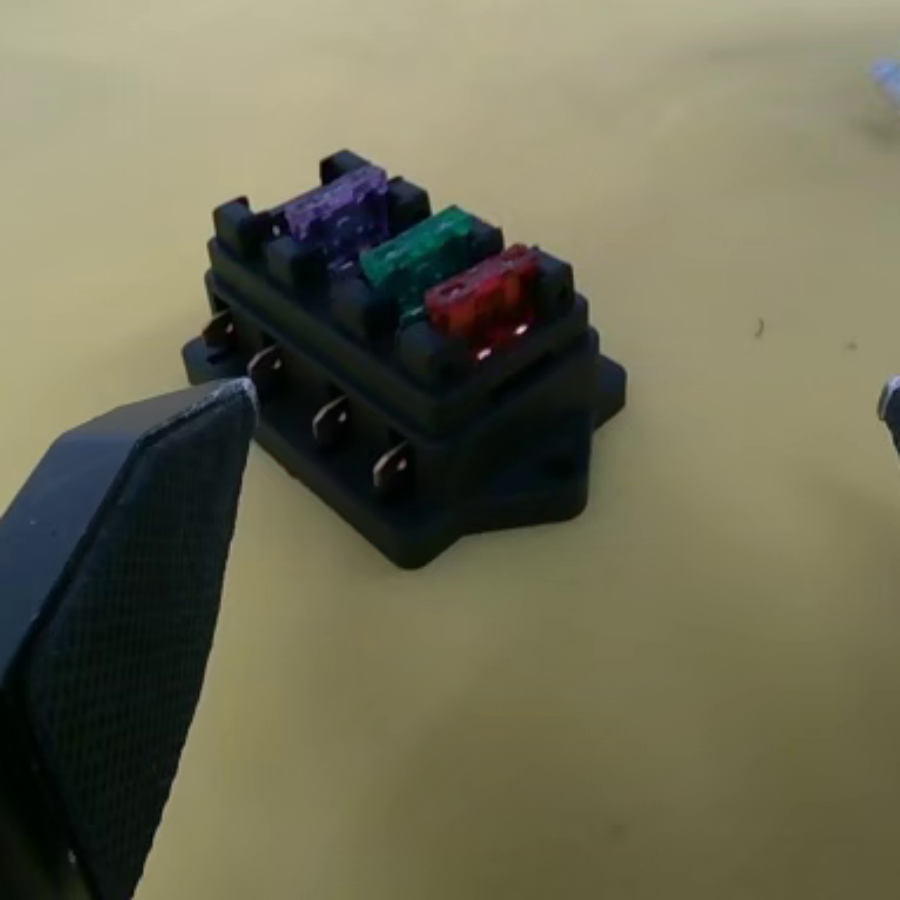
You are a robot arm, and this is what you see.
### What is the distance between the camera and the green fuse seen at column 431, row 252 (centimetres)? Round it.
15cm

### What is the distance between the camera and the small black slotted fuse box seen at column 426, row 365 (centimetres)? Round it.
13cm

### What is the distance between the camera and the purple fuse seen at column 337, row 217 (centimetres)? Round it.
16cm

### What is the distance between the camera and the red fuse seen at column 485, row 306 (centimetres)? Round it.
14cm

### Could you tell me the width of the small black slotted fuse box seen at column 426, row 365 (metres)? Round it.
0.05m

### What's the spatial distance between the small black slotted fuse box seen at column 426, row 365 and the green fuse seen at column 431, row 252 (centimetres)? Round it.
2cm

